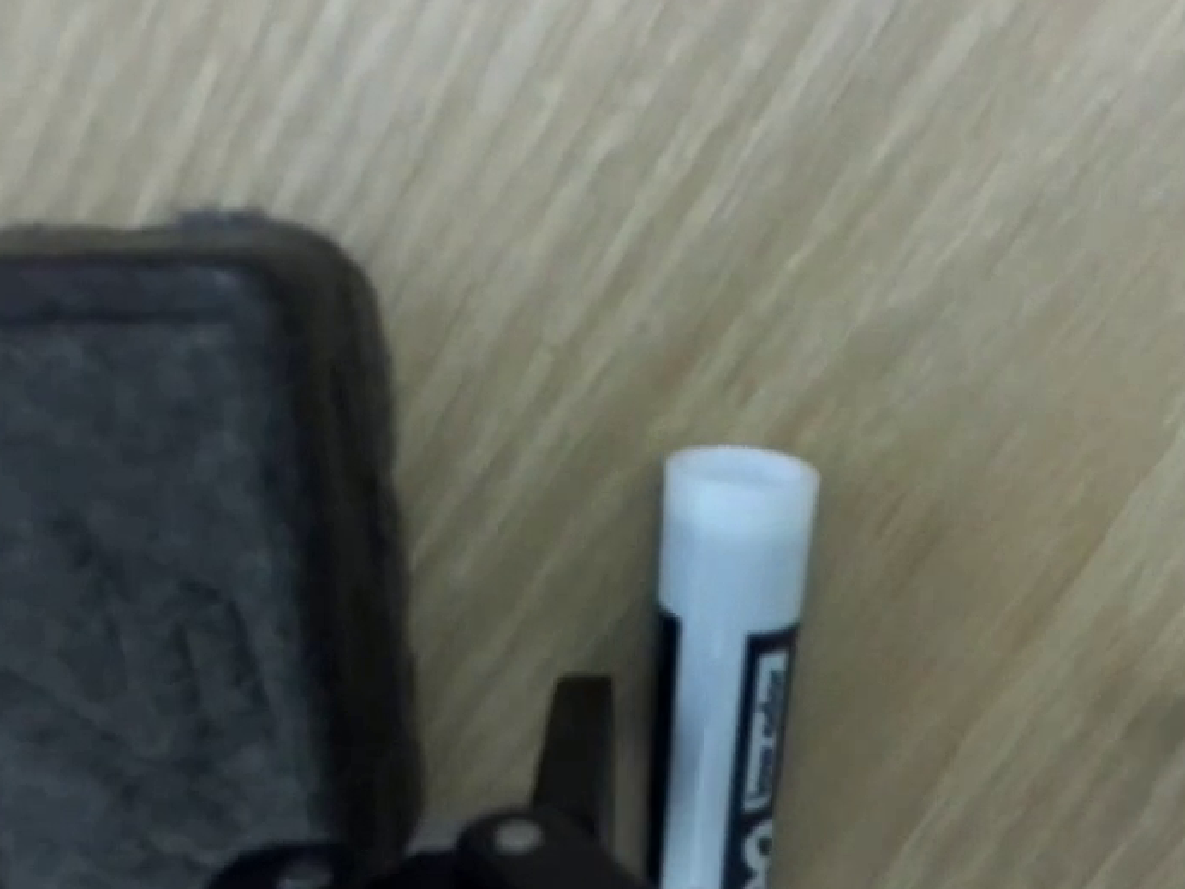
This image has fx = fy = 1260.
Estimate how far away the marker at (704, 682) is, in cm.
15.5
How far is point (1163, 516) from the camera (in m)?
0.16
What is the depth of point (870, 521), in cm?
15.9
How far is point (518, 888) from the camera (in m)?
0.11
